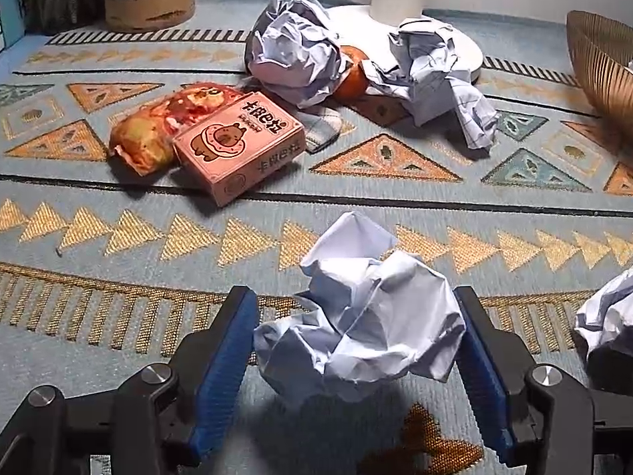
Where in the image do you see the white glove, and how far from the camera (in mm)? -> The camera can't see the white glove from here.
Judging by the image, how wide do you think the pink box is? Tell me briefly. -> Maybe 58 millimeters.
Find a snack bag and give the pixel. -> (x=153, y=131)
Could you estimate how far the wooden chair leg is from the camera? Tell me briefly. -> I don't see a wooden chair leg.
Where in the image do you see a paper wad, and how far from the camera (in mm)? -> (x=364, y=325), 89 millimeters
